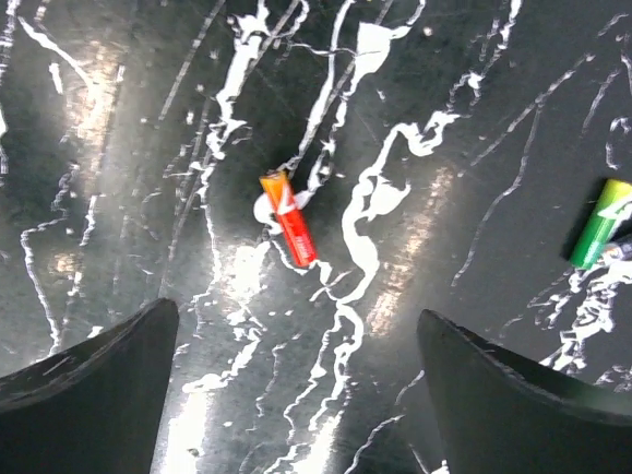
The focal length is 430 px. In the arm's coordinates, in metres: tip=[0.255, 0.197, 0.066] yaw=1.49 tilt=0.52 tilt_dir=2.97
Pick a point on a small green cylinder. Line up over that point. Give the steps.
Small green cylinder: at (616, 191)
Going straight down, the gripper lands at: (297, 265)
Error right in the picture ≈ 0.147 m
Error up in the picture ≈ 0.034 m
Picture right, in the arm's axes = (cos(yaw), sin(yaw)) = (cos(1.49), sin(1.49)) = (0.081, 0.997)
Picture up, in the arm's axes = (-sin(yaw), cos(yaw)) = (-0.997, 0.081)
Move = error right × picture right + error up × picture up = 0.147 × (0.081, 0.997) + 0.034 × (-0.997, 0.081) = (-0.022, 0.149) m
Target = tip + move = (0.255, 0.197) + (-0.022, 0.149) = (0.233, 0.346) m
Length of the move = √((-0.022)² + 0.149²) = 0.151 m
Lined up to begin with (within 0.02 m)? 0.151 ≥ 0.02, so no
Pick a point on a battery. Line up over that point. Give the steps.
Battery: at (276, 186)
Going straight down, the gripper lands at: (297, 265)
Error right in the picture ≈ -0.008 m
Error up in the picture ≈ 0.039 m
Picture right, in the arm's axes = (cos(yaw), sin(yaw)) = (cos(1.49), sin(1.49)) = (0.081, 0.997)
Picture up, in the arm's axes = (-sin(yaw), cos(yaw)) = (-0.997, 0.081)
Move = error right × picture right + error up × picture up = -0.008 × (0.081, 0.997) + 0.039 × (-0.997, 0.081) = (-0.040, -0.005) m
Target = tip + move = (0.255, 0.197) + (-0.040, -0.005) = (0.215, 0.192) m
Length of the move = √((-0.040)² + (-0.005)²) = 0.040 m
Lined up to begin with (within 0.02 m)? 0.040 ≥ 0.02, so no
